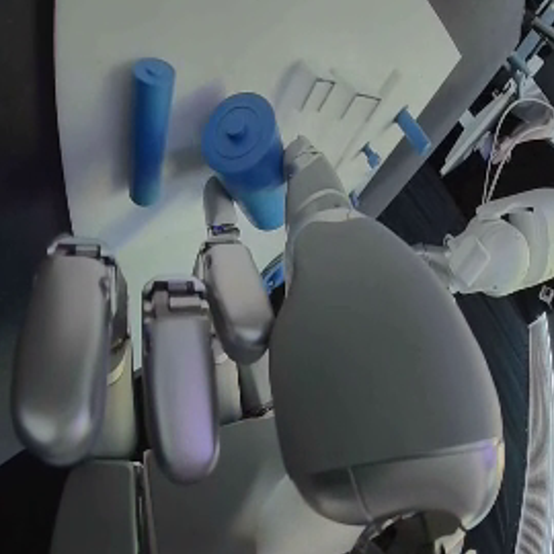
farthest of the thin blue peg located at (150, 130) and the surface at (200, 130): the surface at (200, 130)
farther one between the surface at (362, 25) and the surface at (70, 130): the surface at (362, 25)
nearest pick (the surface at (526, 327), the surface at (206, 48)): the surface at (206, 48)
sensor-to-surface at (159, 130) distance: 8.5 centimetres
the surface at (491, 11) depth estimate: 20.7 centimetres
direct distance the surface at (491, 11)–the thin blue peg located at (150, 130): 38.8 centimetres
